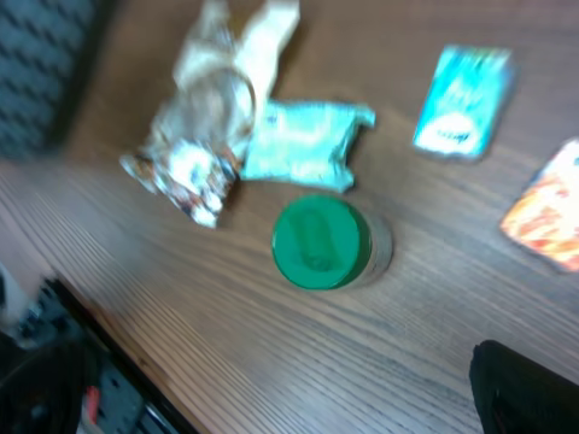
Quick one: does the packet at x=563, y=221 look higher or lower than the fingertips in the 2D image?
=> In the 2D image, the packet at x=563, y=221 appears higher than the fingertips.
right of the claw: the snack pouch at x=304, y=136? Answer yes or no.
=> Yes.
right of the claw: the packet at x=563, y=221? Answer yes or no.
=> Yes.
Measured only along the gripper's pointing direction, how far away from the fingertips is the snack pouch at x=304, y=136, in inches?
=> Close to 10.7 inches.
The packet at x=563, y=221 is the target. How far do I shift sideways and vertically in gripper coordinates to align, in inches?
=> Move the gripper 6.9 inches to the right and 1.3 inches down.
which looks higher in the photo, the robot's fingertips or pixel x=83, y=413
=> In the photo, the robot's fingertips appear higher than pixel x=83, y=413.
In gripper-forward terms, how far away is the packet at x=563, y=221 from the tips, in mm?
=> That'd be 150 millimetres.
